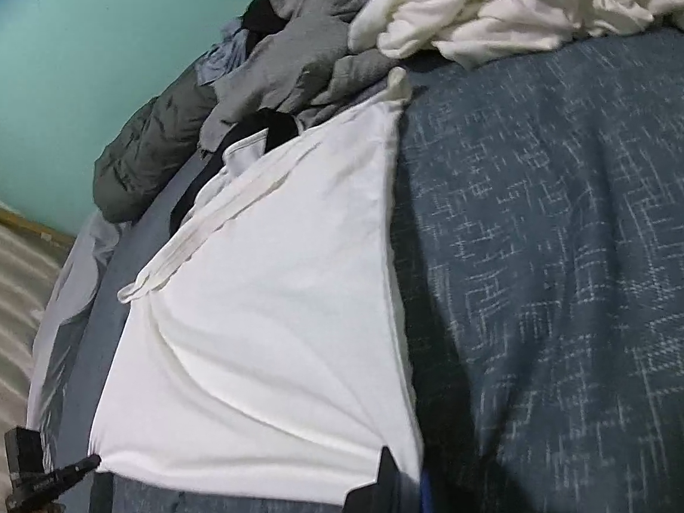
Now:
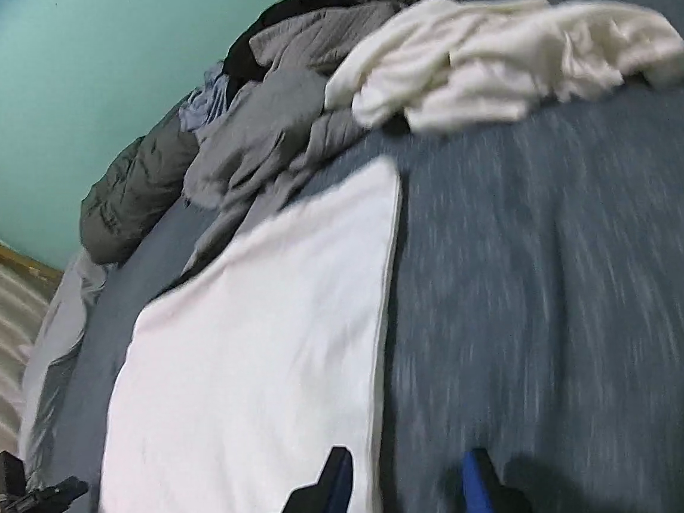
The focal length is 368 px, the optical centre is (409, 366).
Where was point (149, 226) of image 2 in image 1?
[164, 181]
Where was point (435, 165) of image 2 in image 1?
[466, 87]
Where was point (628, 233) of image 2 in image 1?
[671, 144]
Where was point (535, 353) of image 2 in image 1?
[584, 249]
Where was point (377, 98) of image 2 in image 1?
[406, 31]
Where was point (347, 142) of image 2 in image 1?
[373, 77]
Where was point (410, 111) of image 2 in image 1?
[439, 42]
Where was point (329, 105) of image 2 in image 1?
[353, 45]
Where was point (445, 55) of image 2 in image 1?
out of view
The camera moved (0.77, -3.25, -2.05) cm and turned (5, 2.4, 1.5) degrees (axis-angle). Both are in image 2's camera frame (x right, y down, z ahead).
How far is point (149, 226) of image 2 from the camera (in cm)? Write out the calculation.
In image 1: (164, 181)
Lens distortion: too large to triangulate
Depth: about 75.1 cm
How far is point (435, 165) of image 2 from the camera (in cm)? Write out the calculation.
In image 1: (466, 87)
Lens distortion: too large to triangulate
Depth: about 24.9 cm
